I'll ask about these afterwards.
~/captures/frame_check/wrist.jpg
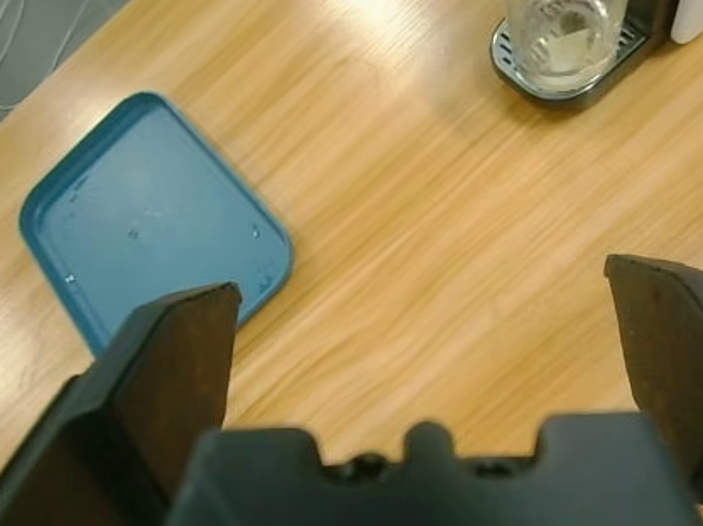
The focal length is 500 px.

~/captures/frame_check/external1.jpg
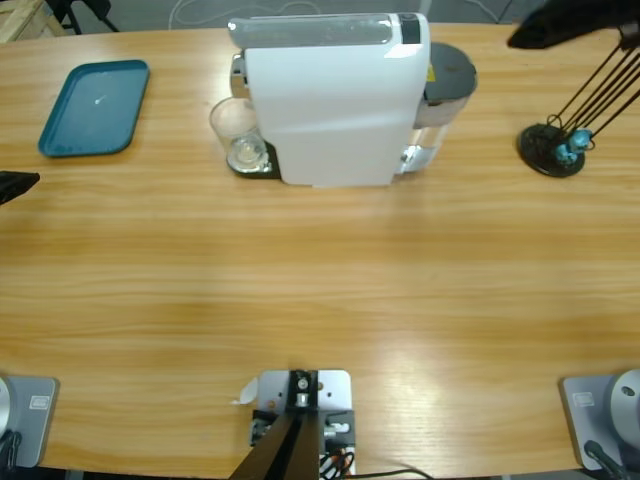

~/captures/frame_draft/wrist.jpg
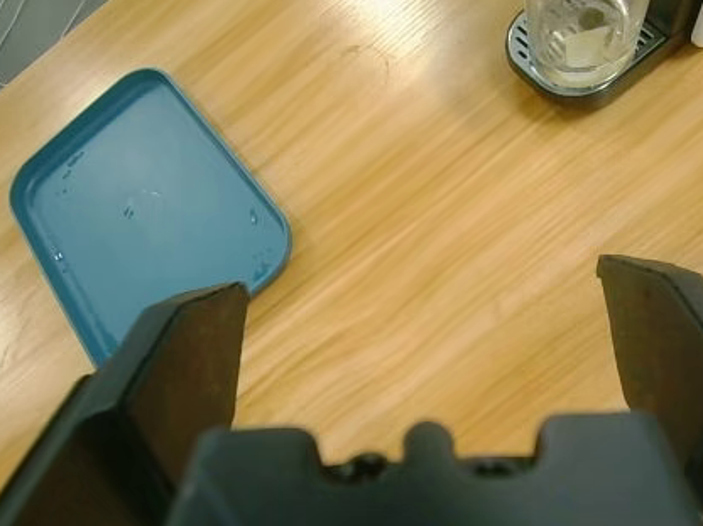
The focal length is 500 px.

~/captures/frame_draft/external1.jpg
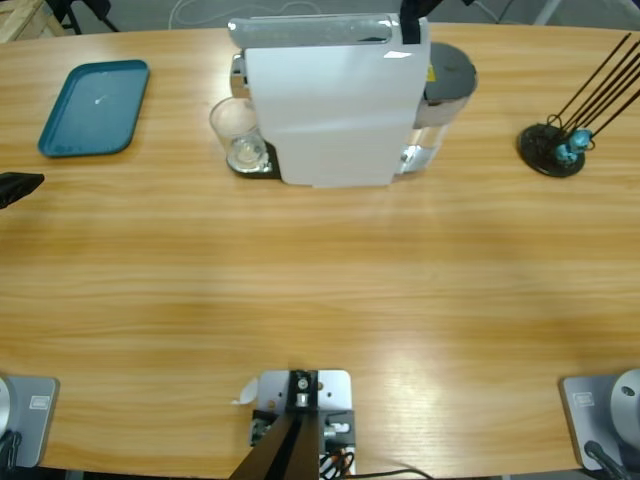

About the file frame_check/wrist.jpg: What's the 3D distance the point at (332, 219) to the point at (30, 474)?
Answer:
31.8cm
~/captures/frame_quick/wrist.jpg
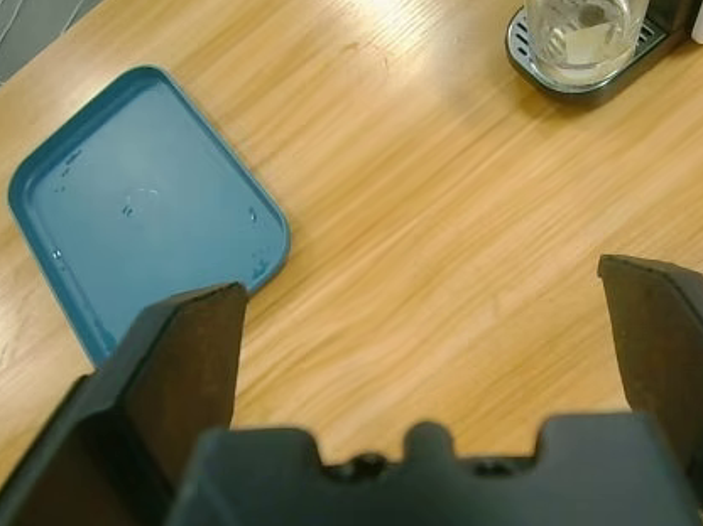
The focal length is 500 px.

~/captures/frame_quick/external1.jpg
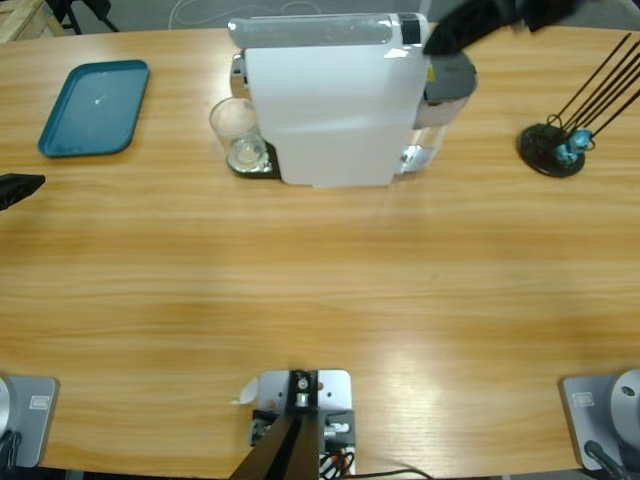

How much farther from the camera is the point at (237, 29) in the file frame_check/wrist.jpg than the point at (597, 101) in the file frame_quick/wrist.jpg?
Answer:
15.7cm
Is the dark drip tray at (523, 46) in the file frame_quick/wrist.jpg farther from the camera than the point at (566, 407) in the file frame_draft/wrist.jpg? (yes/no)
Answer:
yes
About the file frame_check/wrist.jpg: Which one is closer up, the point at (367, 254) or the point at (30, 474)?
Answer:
the point at (30, 474)
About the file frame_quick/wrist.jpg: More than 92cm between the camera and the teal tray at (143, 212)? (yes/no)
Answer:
no
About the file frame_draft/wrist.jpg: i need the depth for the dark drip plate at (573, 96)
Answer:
30.7cm
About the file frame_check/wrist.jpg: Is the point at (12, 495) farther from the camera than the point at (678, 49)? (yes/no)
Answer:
no
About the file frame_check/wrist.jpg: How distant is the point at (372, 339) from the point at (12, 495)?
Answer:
27.7cm
